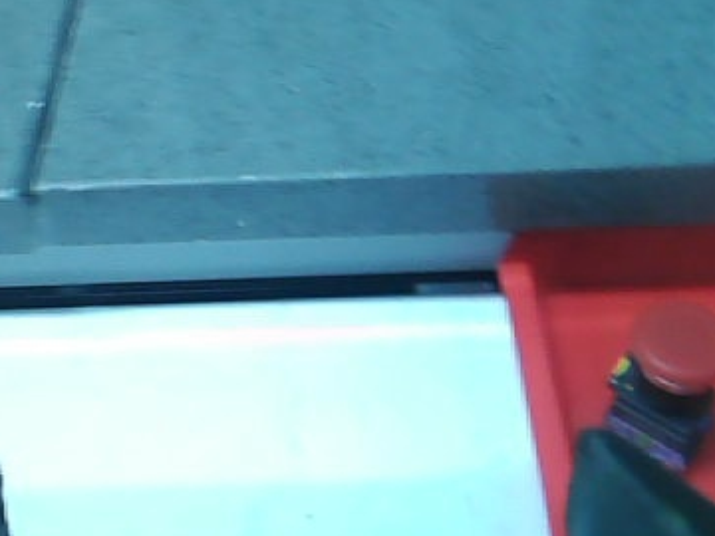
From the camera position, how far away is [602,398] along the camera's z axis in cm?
44.9

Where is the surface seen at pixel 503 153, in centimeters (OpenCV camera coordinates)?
(6.3, -4.9, 42.3)

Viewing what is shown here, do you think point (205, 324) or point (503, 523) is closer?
point (503, 523)

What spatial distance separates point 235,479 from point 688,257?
0.234 meters

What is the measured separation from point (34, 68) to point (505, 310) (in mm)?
264

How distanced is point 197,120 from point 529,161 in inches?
5.94

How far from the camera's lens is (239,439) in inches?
17.46

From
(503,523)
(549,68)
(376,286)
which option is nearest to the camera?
(503,523)

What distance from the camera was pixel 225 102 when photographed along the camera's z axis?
45.3 centimetres

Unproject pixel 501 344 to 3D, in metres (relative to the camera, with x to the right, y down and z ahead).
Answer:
(0.069, 0.037, 0.474)

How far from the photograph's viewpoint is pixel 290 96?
0.455 meters

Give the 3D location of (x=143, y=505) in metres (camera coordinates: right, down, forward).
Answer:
(-0.094, 0.104, 0.423)

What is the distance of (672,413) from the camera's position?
1.297ft

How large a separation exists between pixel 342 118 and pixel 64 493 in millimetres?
210

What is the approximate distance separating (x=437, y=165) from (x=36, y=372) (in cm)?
22.1

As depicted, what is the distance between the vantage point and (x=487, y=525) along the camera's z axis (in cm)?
41.4

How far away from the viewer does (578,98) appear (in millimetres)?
445

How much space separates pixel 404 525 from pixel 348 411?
0.061 m

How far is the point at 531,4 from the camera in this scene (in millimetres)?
494

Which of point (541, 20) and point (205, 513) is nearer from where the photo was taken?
point (205, 513)

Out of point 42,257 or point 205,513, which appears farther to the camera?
point 42,257

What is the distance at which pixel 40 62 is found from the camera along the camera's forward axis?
0.479 metres

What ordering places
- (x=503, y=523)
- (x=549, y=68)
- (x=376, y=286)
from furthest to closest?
1. (x=376, y=286)
2. (x=549, y=68)
3. (x=503, y=523)
